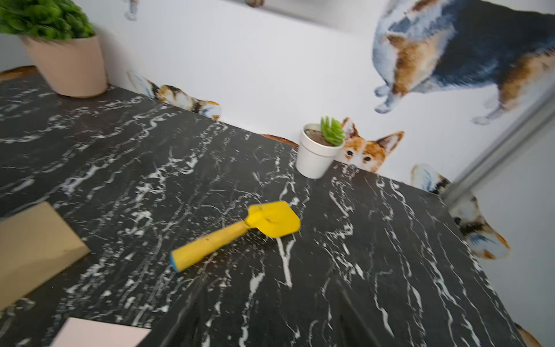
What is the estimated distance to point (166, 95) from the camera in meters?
0.548

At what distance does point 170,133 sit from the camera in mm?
434

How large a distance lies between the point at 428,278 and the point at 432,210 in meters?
0.190

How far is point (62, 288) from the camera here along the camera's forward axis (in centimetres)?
20.0

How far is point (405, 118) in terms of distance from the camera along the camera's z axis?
45.2 cm

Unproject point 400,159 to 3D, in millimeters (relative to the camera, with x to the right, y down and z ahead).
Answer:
(309, -34, 506)

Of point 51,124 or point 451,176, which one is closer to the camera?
point 51,124

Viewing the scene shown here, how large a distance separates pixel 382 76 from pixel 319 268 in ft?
1.247

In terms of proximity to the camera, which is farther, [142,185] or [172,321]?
[142,185]

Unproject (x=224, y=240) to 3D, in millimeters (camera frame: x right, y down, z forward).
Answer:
(-71, 84, 256)

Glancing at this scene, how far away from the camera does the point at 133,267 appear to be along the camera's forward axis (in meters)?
0.230

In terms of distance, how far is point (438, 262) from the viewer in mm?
351

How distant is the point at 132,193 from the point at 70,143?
0.178 m

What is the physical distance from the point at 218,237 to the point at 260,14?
1.362 feet

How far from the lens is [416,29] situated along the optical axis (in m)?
0.369

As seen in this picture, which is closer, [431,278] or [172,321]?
[172,321]

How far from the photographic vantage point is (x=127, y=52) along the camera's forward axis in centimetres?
49.6

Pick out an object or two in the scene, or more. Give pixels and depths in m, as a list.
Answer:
- yellow toy shovel (238,231): 0.269 m
